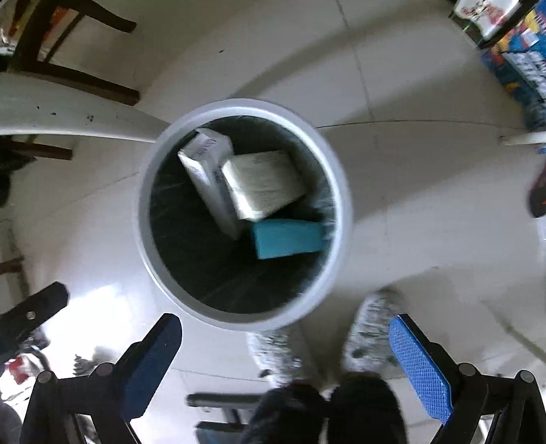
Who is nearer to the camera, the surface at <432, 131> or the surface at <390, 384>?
surface at <432, 131>
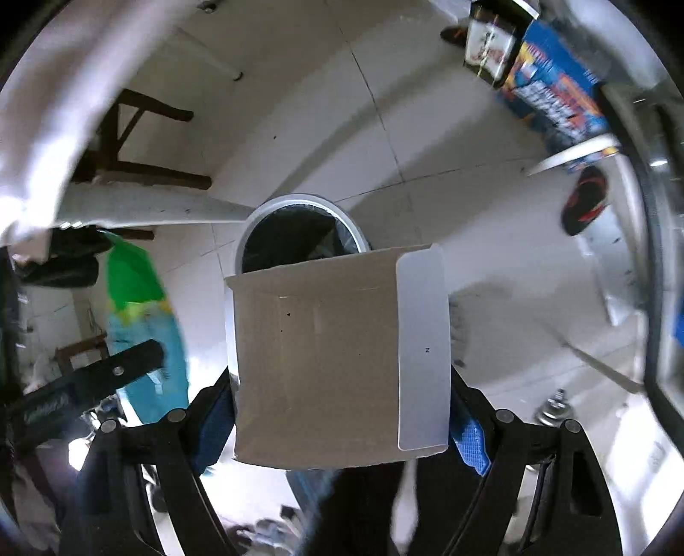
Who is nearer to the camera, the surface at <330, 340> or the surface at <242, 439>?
surface at <242, 439>
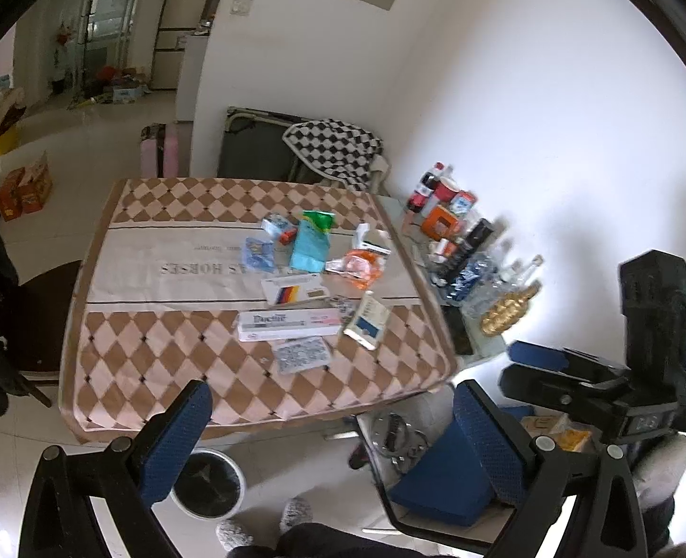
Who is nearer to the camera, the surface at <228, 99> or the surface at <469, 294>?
surface at <469, 294>
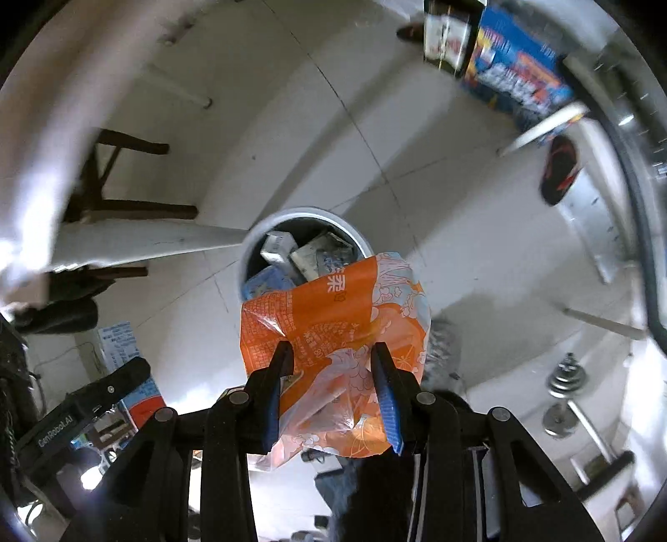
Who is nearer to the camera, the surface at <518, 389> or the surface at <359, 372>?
surface at <359, 372>
